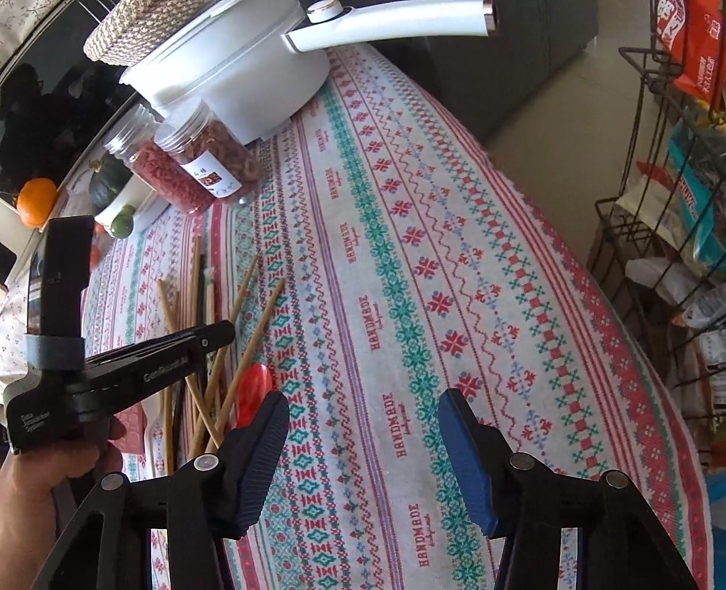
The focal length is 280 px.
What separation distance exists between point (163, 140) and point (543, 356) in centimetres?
34.4

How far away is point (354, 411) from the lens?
21.0 cm

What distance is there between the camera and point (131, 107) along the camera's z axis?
417 millimetres

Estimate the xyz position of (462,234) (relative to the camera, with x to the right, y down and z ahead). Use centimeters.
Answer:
(7.1, -5.1, 23.1)

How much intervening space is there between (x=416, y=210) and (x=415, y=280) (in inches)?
2.41

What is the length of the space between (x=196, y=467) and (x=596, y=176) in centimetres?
79.7

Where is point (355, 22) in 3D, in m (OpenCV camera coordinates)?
(-0.009, -0.270, 0.233)

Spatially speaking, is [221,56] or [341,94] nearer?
[221,56]

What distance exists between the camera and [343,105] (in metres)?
0.344

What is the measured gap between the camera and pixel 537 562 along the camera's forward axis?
0.144 ft

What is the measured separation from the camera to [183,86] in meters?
0.255

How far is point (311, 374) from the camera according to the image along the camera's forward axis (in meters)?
0.232

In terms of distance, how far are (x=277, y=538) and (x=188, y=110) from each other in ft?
1.186

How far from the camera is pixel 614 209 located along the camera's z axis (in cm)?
27.3

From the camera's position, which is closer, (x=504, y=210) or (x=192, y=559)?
(x=192, y=559)

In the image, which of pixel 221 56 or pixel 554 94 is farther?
pixel 554 94

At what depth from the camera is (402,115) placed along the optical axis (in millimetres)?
303

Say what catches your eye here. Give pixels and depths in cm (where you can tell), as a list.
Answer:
- long handle (408, 22): 21.9 cm
- red spoon (254, 399)
